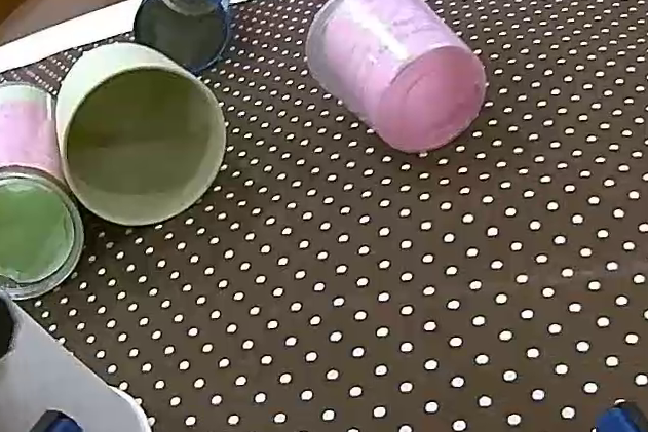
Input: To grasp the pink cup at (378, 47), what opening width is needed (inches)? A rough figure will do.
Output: 2 inches
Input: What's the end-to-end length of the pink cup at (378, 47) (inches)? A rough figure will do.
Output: 3 inches
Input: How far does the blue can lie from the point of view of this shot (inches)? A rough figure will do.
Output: 15 inches
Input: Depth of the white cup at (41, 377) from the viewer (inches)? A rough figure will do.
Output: 7 inches
